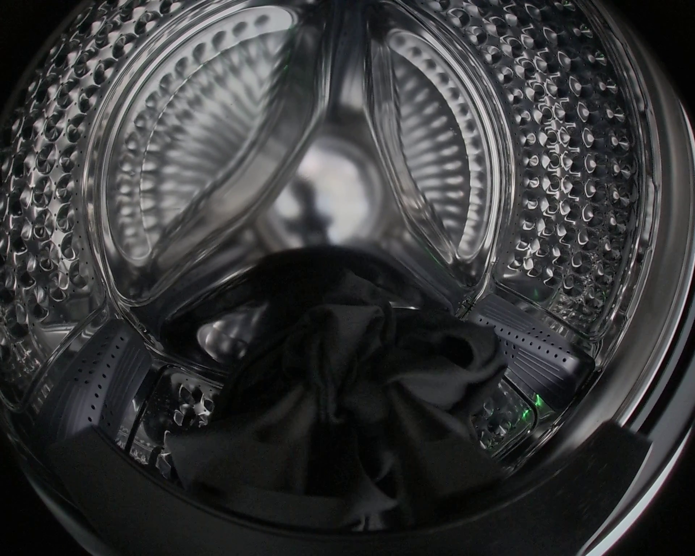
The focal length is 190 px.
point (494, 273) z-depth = 0.239 metres
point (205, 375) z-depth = 0.184 metres
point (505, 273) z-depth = 0.225 metres
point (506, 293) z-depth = 0.217 metres
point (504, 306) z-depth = 0.203 metres
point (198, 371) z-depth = 0.181 metres
